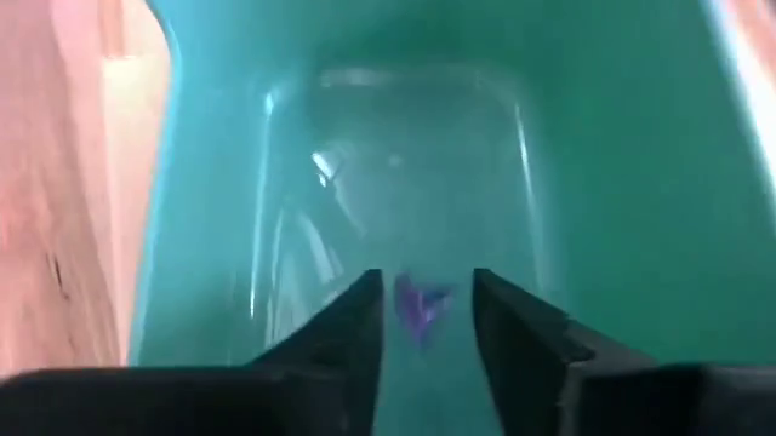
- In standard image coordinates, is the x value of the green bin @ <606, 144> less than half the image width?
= no
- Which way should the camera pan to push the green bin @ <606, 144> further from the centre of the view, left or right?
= left
